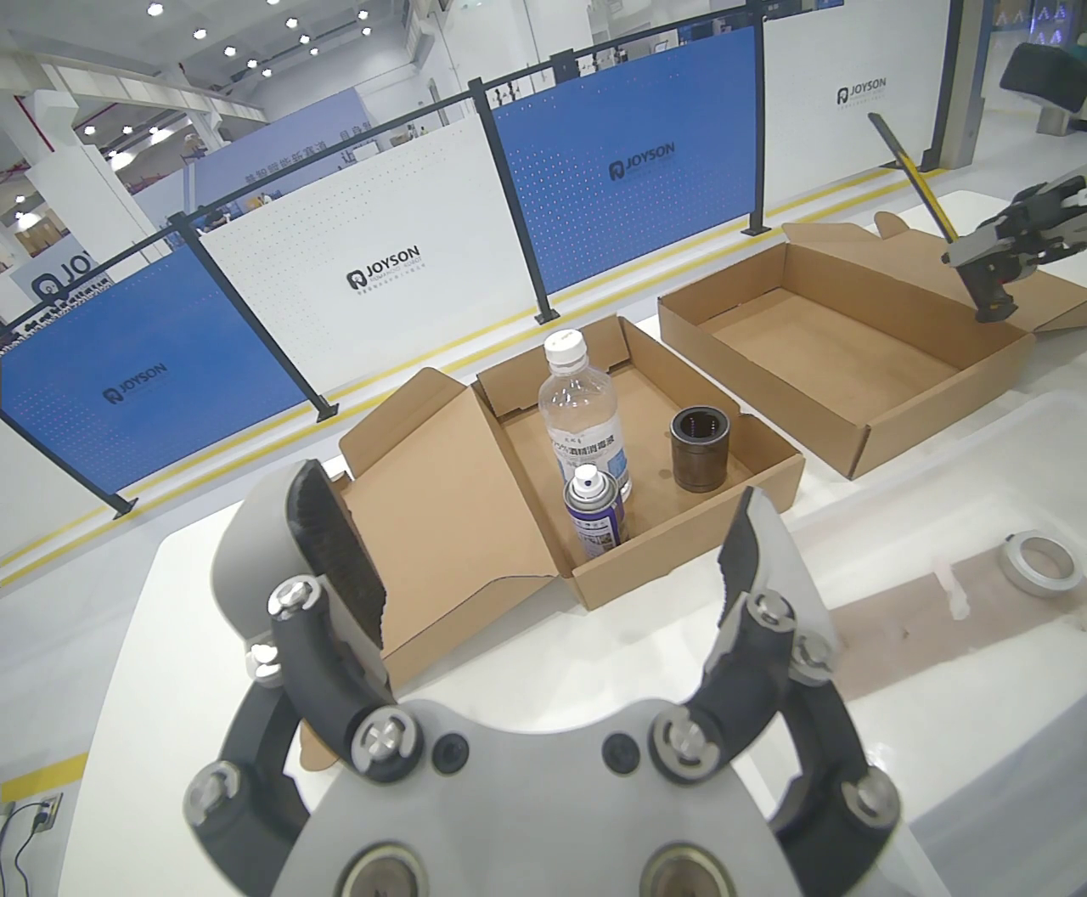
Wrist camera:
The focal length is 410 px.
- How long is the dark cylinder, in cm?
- My estimate is 8.2 cm.
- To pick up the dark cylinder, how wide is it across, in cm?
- I'd say 4.8 cm.
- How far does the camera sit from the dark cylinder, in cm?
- 35.1 cm or so.
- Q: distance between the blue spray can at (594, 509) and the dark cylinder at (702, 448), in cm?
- About 12.1 cm apart.
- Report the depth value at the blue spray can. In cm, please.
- Estimated at 30.4 cm.
